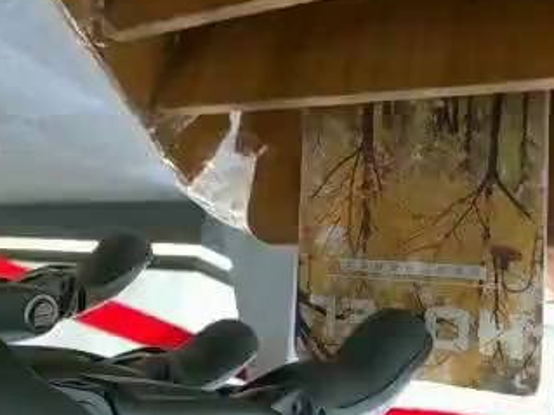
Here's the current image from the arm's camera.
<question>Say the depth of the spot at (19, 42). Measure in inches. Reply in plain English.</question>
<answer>Relative to the camera, the spot at (19, 42) sits at a depth of 83 in.</answer>
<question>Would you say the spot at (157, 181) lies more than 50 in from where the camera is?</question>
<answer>Yes.</answer>
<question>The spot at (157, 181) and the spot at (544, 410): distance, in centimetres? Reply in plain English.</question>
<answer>A string stretched from the spot at (157, 181) to the spot at (544, 410) would measure 196 cm.</answer>
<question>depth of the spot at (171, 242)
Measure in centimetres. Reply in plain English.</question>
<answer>The distance from the camera to the spot at (171, 242) is 334 cm.</answer>
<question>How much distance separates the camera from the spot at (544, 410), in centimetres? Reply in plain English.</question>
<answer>Looking through the camera, the spot at (544, 410) is about 341 cm away.</answer>
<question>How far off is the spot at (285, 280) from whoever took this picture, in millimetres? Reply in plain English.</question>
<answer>The distance between the lens and the spot at (285, 280) is 1295 mm.</answer>
